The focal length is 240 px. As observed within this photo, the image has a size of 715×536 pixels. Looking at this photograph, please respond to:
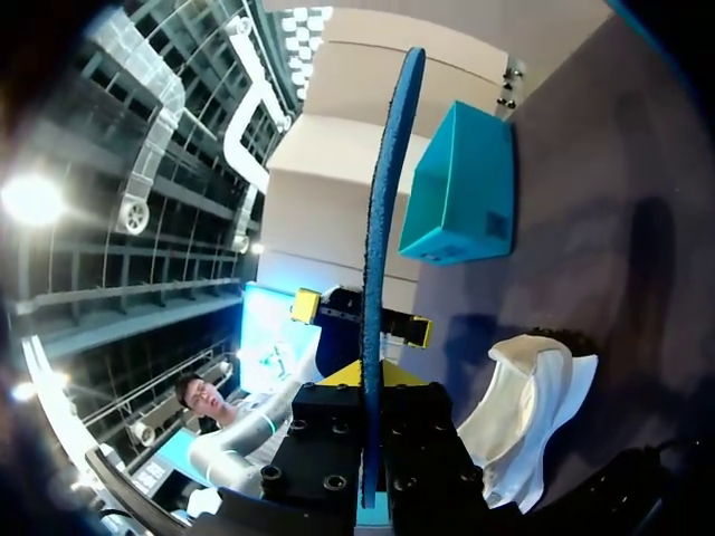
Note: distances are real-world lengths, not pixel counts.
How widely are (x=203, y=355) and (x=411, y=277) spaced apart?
595.6 cm

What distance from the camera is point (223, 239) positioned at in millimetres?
5297

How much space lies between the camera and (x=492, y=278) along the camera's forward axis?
0.410 metres

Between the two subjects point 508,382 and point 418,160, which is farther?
point 418,160

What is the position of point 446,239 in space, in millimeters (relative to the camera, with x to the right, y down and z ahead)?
(128, -62, 397)

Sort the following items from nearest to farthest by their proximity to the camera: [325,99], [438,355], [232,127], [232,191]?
[438,355] < [325,99] < [232,127] < [232,191]

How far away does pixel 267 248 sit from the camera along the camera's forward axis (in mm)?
1904

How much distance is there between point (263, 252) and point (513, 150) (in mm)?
1988

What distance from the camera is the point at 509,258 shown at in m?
0.363

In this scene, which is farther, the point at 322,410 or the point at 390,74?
the point at 390,74

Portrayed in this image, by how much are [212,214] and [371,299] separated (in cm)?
616.0

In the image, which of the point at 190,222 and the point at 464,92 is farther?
the point at 190,222

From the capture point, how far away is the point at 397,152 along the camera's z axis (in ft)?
0.225

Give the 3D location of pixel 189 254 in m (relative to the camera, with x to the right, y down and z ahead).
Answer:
(-4.196, -0.475, 4.163)

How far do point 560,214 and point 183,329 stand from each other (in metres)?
6.078

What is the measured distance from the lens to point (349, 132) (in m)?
1.762

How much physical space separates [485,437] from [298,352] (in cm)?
172.2

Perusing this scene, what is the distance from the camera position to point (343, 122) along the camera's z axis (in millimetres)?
1798

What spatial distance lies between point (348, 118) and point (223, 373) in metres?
6.568

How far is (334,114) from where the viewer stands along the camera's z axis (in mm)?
1783

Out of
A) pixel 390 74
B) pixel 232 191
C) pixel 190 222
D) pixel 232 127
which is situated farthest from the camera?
pixel 232 191

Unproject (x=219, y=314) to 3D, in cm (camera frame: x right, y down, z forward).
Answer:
(-413.8, 106.6, 531.2)

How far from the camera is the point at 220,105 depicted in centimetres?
318.3
